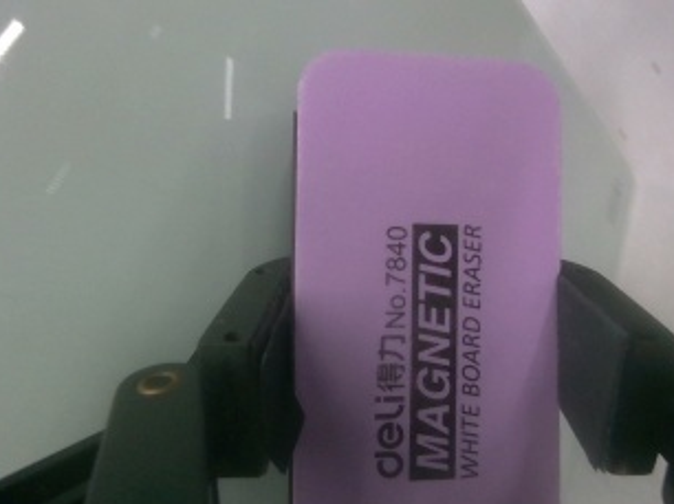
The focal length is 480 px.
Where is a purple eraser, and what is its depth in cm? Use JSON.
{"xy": [428, 221], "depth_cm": 8.0}
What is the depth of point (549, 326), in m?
0.081
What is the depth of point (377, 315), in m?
0.077
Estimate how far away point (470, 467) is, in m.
0.077
